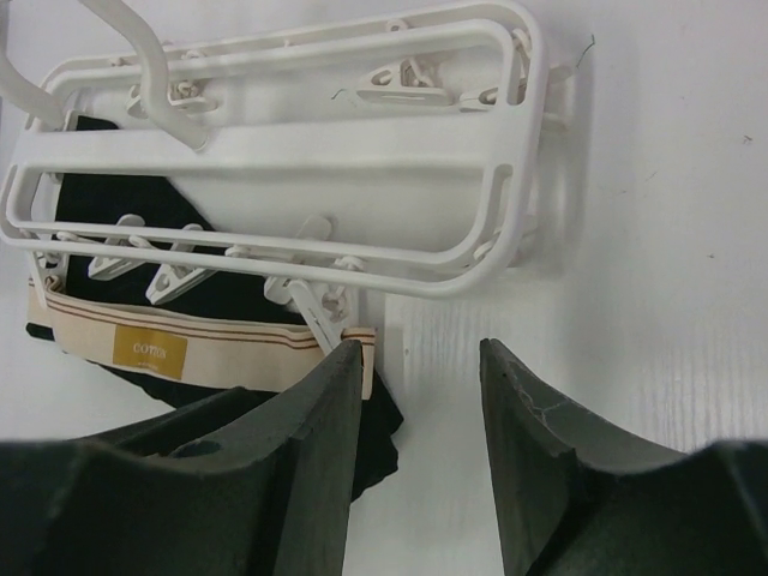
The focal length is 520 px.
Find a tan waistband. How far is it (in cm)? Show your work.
Pixel: (196, 351)
Opposite edges: (165, 378), (178, 313)
Apparent size = √((178 - 165)² + (378 - 313)²) = 66 px
Actual size ≈ 3.7 cm
Depth = focal length · actual size / apparent size = 520 · 3.7 / 66 = 29.2 cm
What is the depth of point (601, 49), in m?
0.245
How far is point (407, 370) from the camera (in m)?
0.265
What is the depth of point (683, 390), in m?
0.219
